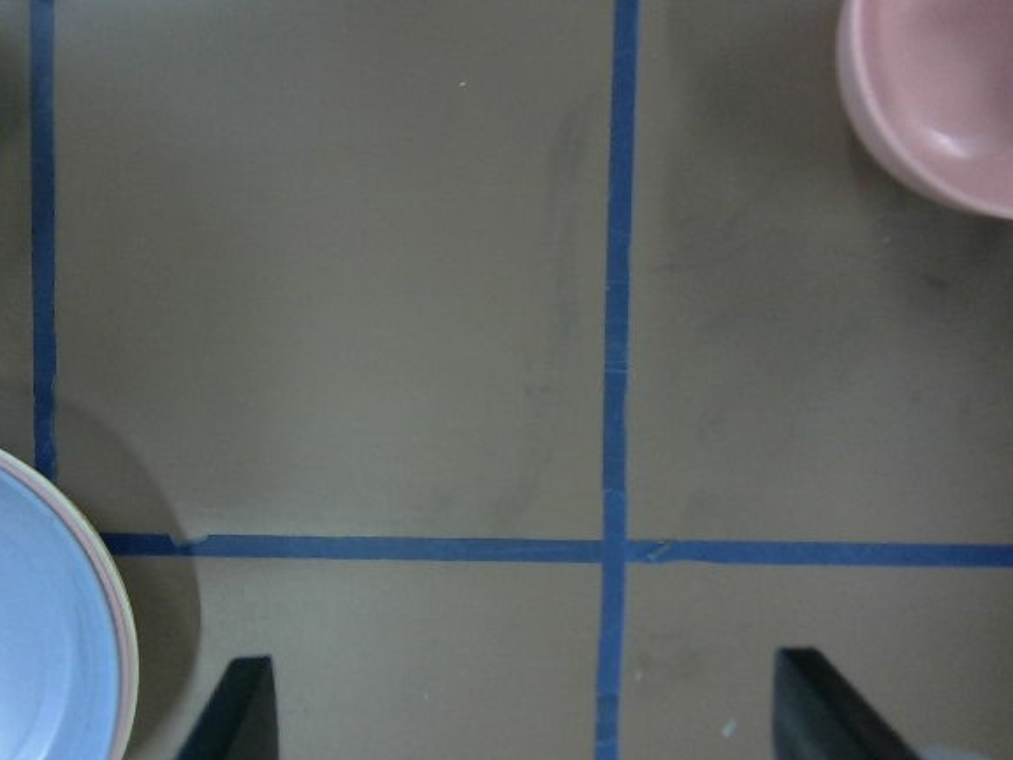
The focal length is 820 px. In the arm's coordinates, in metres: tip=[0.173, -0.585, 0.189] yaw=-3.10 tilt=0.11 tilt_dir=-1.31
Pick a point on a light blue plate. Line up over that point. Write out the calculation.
Light blue plate: pixel (7, 690)
Going straight down, the gripper lands at: (501, 512)
Error right in the image ≈ -0.210 m
Error up in the image ≈ -0.070 m
Image right, in the arm's axes = (cos(yaw), sin(yaw)) = (cos(-3.10), sin(-3.10)) = (-0.999, -0.042)
Image up, in the arm's axes = (-sin(yaw), cos(yaw)) = (0.042, -0.999)
Move = error right × image right + error up × image up = -0.210 × (-0.999, -0.042) + (-0.070) × (0.042, -0.999) = (0.207, 0.079) m
Target = tip + move = (0.173, -0.585) + (0.207, 0.079) = (0.380, -0.506) m
Distance to move = √(0.207² + 0.079²) = 0.222 m
Lined up before moving (within 0.02 m)? 0.222 ≥ 0.02, so no
